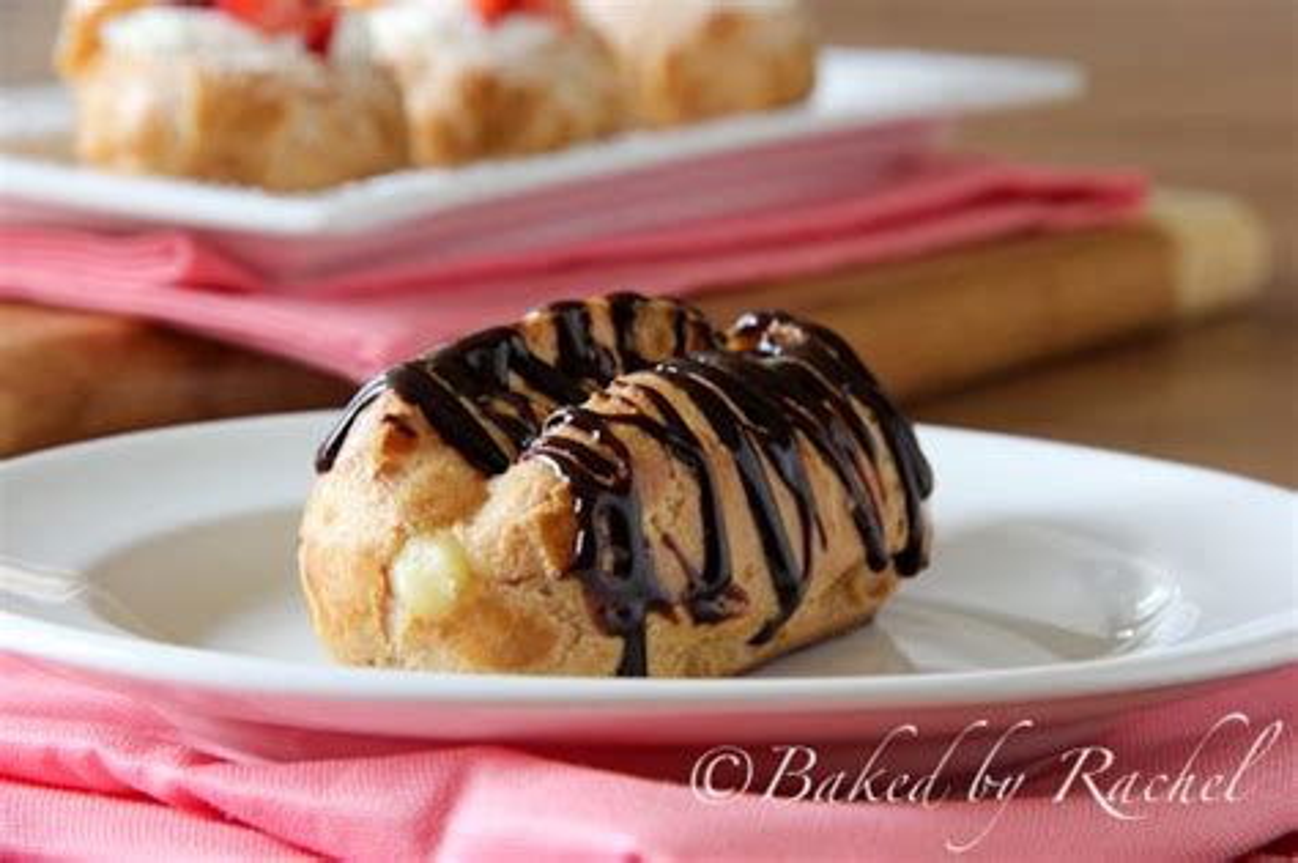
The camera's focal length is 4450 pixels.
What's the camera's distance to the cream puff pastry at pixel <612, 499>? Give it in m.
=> 0.616 m
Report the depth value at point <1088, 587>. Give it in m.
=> 0.692 m
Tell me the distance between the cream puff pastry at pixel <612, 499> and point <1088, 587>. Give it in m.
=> 0.107 m
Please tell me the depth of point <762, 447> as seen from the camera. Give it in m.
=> 0.640 m
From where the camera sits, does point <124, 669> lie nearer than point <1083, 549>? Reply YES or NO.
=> YES
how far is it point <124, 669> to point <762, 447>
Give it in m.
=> 0.106 m
